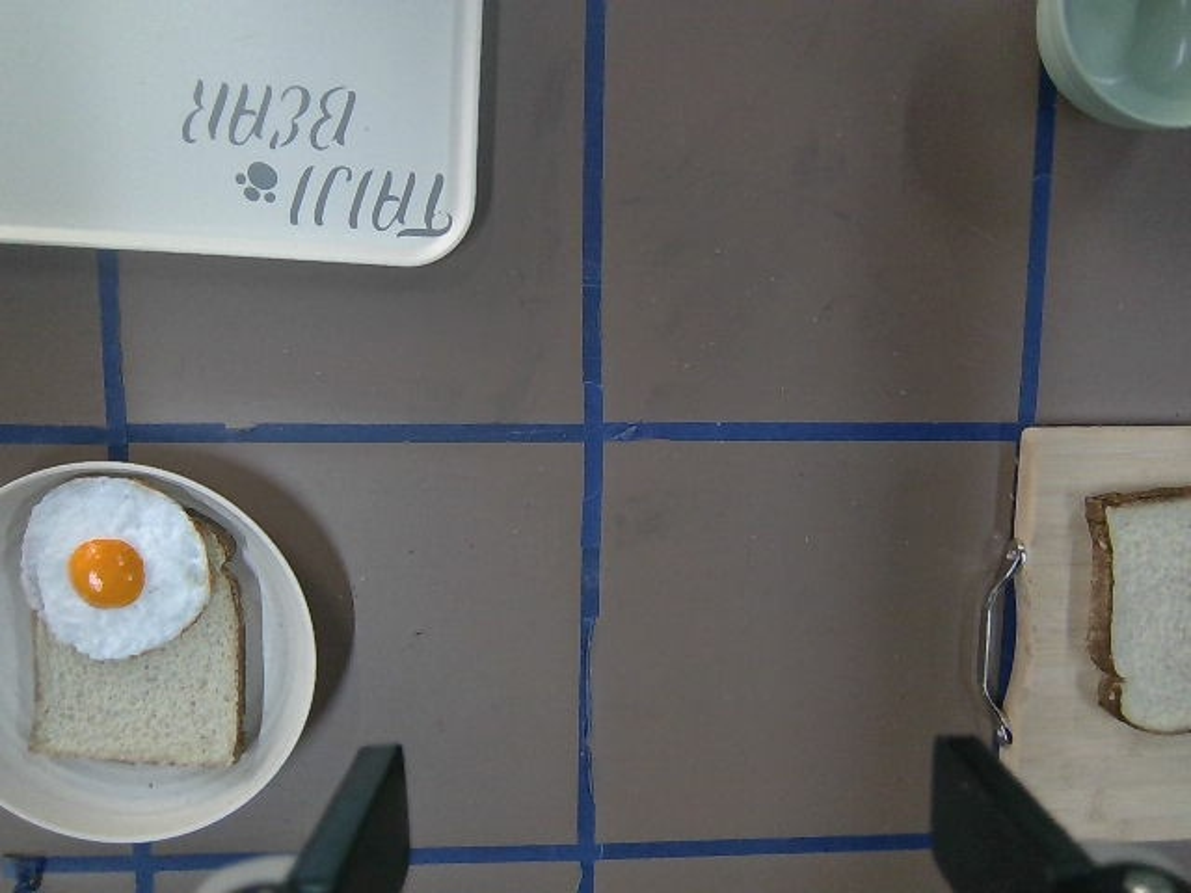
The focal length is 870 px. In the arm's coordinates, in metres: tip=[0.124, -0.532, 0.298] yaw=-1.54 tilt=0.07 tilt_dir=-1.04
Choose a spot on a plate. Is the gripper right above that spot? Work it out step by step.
Plate: pixel (80, 799)
Where the gripper would land: (588, 513)
Error right in the picture: about -0.270 m
Error up in the picture: about -0.142 m
Picture right, in the arm's axes = (cos(yaw), sin(yaw)) = (cos(-1.54), sin(-1.54)) = (0.031, -1.000)
Picture up, in the arm's axes = (-sin(yaw), cos(yaw)) = (1.000, 0.031)
Move = error right * picture right + error up * picture up = -0.270 * (0.031, -1.000) + (-0.142) * (1.000, 0.031) = (-0.150, 0.266) m
Goal = tip + move = (0.124, -0.532) + (-0.150, 0.266) = (-0.026, -0.266) m
Distance to move = sqrt((-0.150)^2 + 0.266^2) = 0.305 m
Lined up (within 0.02 m)? 0.305 >= 0.02, so no
